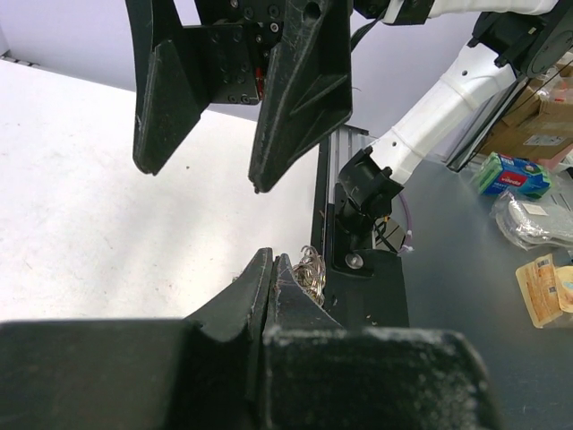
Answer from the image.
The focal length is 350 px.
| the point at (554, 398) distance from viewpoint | 50 centimeters. |
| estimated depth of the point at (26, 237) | 49 centimeters. |
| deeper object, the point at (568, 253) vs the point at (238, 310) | The point at (568, 253). |
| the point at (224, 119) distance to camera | 75 centimeters. |
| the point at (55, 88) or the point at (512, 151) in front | The point at (55, 88). |
